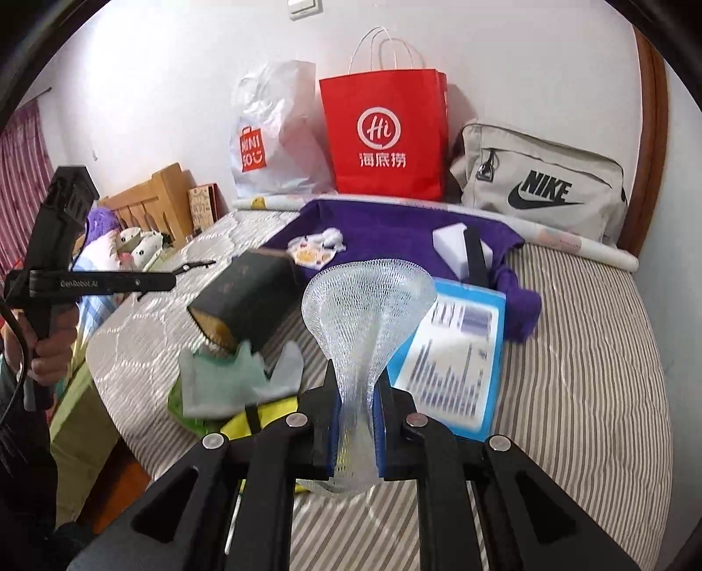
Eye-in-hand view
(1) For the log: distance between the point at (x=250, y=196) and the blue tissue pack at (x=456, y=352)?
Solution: 586 millimeters
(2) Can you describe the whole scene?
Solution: The view looks past two black gripper jaws onto a striped, bed-like surface holding a purple cloth item, a blue and white package, a dark box and some gloves or cloths. Three bags stand along the white wall at the back. On the left, a hand holds another black device, with a wooden headboard and a pinkish curtain beyond it.
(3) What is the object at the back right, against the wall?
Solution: It is a light grey or beige Nike bag with a black logo.
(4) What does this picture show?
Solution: A black gripper holds a white mesh item above a striped, padded surface scattered with household things, with bags standing against the wall behind.
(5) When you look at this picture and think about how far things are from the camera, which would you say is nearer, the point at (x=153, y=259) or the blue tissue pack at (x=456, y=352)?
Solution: The blue tissue pack at (x=456, y=352)
